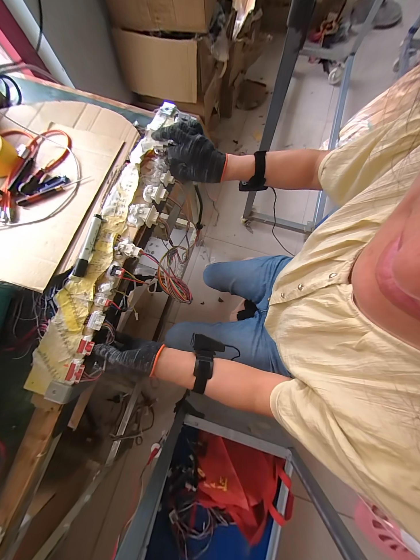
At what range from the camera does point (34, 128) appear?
1.556ft

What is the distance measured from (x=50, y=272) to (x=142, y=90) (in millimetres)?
1335

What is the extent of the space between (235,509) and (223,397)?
2.912 ft

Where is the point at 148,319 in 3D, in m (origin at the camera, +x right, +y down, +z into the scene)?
(-0.358, 0.229, 1.065)

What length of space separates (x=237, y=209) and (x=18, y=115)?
0.97 metres

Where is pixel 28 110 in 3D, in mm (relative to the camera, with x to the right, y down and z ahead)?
(-476, -446, 481)

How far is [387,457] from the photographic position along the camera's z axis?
148 mm

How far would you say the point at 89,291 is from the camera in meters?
0.36

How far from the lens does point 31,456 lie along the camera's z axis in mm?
328

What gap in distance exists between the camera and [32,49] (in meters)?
0.69

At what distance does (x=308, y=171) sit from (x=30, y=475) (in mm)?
786

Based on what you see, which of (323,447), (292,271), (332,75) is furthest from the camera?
(332,75)

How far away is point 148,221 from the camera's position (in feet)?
1.26

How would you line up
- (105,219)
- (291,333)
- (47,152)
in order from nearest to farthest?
(291,333) < (105,219) < (47,152)

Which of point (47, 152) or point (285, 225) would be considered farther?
point (285, 225)

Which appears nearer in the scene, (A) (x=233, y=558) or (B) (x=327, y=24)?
(A) (x=233, y=558)

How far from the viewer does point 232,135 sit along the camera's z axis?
134.9cm

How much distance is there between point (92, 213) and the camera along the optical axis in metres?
0.40

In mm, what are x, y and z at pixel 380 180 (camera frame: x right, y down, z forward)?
(200, -117, 215)

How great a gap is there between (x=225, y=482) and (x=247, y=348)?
0.61 m

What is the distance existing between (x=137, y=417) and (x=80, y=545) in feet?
2.10

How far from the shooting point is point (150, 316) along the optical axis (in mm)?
1079
